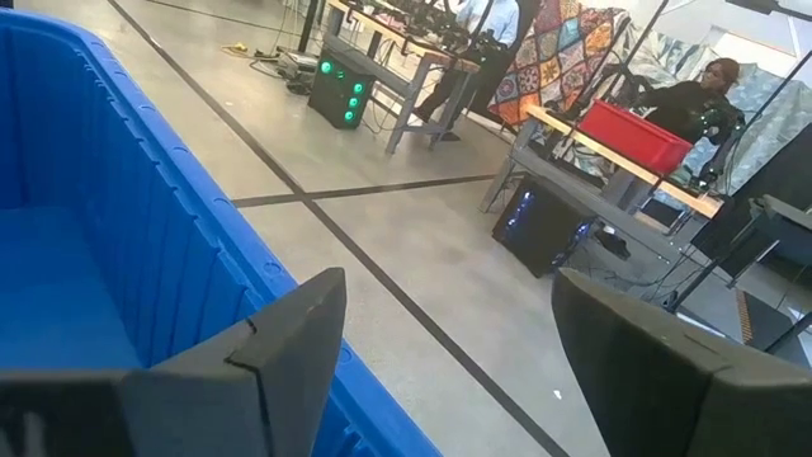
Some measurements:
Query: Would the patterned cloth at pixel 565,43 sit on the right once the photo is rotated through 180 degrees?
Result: no
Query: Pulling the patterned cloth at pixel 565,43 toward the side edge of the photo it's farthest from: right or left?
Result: left
